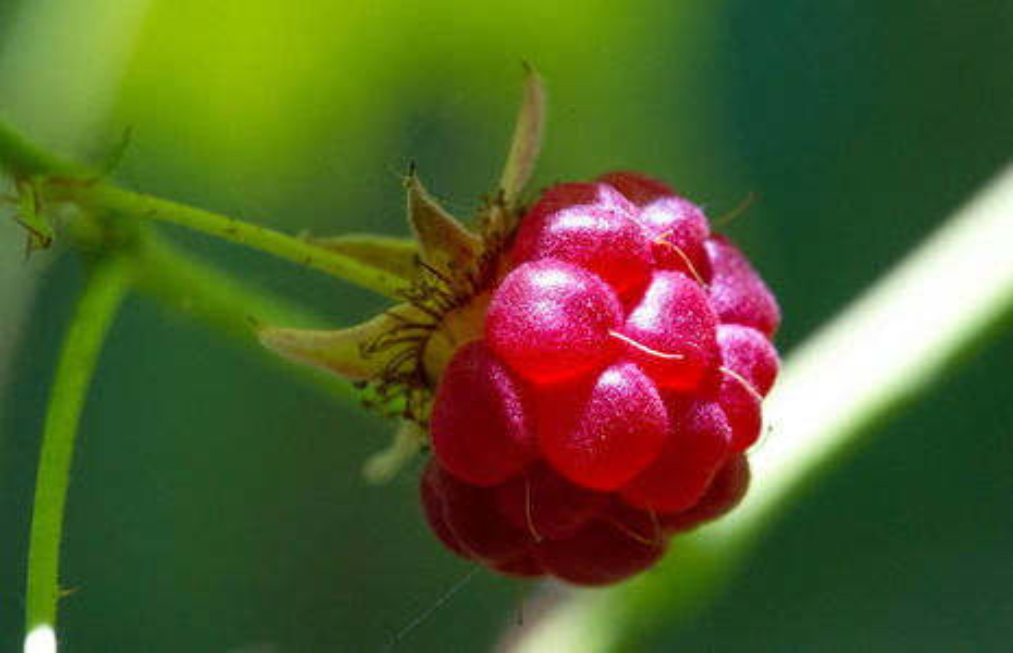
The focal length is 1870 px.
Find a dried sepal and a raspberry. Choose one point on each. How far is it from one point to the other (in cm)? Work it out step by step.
Dried sepal: pixel (343, 345), depth ≈ 7.6 cm
Raspberry: pixel (565, 366), depth ≈ 6.9 cm
Offset in the image plane ≈ 0.9 cm
Depth offset = 7.6 - 6.9 = 0.7 cm
Total distance = √(offset in the image plane² + depth offset²) = √(0.9² + 0.7²) = 1.1 cm
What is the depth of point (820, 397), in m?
0.100
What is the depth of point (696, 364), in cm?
7.1
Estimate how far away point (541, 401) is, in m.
0.070
